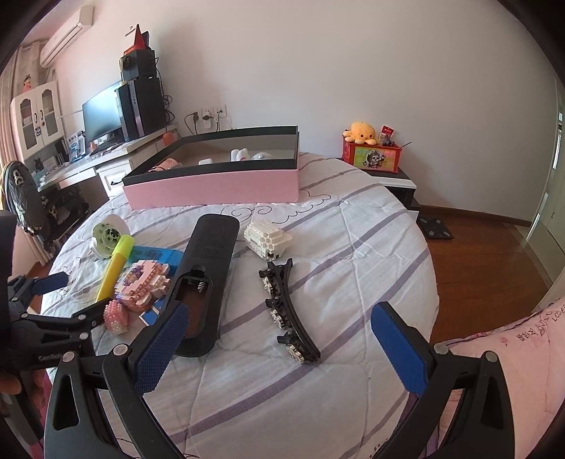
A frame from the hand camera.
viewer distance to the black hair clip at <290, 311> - 144mm
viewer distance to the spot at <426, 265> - 181mm
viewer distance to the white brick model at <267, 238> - 190mm
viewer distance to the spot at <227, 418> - 94mm
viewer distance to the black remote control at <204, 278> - 159mm
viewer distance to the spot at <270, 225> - 200mm
